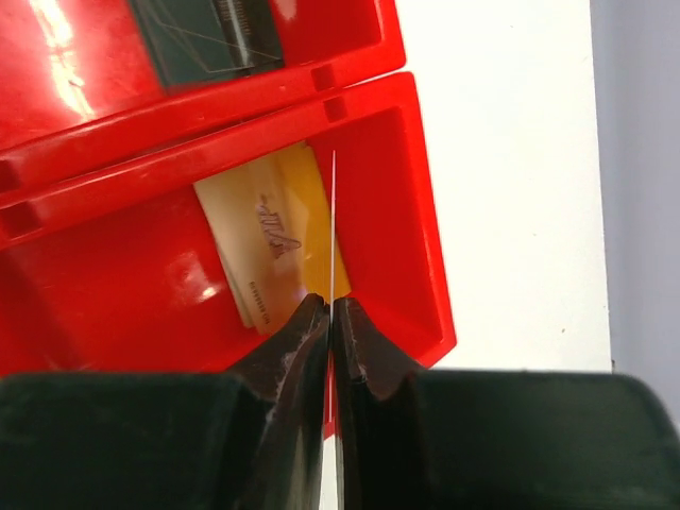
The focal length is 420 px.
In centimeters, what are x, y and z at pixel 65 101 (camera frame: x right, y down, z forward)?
(-10.1, -5.6, 15.3)

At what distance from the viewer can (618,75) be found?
34.2 cm

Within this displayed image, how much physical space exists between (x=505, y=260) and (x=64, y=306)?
0.282m

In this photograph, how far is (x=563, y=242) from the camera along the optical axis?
0.353 metres

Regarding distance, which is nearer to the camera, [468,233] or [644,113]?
[468,233]

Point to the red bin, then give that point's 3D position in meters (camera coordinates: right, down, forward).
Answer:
(106,292), at (-0.097, 0.017, 0.175)

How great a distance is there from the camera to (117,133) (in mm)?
101

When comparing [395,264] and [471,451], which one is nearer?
[471,451]

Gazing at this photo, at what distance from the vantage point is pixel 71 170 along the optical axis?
0.318 feet

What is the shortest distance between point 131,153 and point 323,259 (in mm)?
127

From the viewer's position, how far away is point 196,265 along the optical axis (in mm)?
191

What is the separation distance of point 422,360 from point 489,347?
0.180 metres

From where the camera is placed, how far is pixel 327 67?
12.5cm

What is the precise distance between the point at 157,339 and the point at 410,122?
0.144 m

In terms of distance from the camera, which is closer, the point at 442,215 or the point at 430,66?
the point at 430,66

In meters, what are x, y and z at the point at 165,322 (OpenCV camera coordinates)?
(-0.079, 0.032, 0.190)

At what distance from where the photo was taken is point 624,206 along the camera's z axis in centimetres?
39.0

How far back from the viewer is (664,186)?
355 mm
